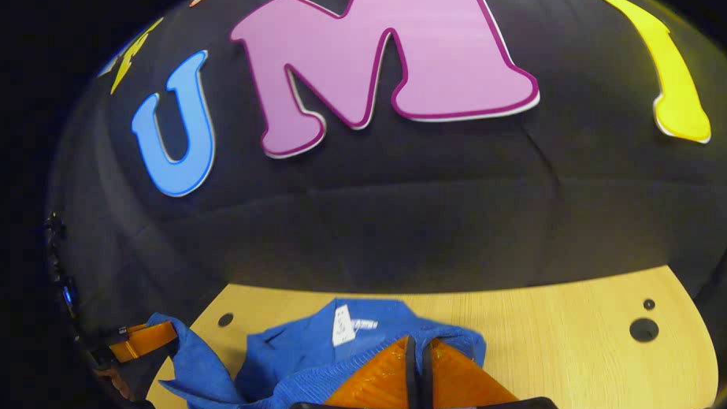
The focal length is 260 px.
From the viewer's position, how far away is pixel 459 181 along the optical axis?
0.932 feet

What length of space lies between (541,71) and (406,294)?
448mm

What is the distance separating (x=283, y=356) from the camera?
362mm

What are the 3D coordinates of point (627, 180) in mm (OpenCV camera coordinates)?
(324, -53, 187)

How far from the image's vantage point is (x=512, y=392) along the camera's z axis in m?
0.181

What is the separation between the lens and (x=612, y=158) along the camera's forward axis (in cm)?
18.6

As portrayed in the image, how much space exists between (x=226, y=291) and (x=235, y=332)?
0.231 meters

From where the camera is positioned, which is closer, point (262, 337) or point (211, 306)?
point (262, 337)

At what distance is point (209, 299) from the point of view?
640 millimetres

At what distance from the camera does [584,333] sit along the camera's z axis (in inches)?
8.05

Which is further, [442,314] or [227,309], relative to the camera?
[227,309]

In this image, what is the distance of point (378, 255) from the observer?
40.0 cm

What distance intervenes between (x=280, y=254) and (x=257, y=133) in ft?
0.898

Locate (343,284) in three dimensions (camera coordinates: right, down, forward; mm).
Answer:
(-43, 176, 477)

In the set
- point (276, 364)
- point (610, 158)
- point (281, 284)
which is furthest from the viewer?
point (281, 284)

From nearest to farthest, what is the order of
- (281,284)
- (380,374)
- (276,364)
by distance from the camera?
(380,374)
(276,364)
(281,284)

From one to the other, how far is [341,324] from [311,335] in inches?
2.50

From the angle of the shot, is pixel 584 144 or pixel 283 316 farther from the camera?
pixel 283 316

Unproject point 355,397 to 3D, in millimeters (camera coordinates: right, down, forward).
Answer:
(-8, 80, 68)

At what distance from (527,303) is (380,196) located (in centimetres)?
30.0

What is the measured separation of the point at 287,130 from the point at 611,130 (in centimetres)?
40.5

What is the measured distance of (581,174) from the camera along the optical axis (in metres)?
0.216

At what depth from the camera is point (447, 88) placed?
0.227m
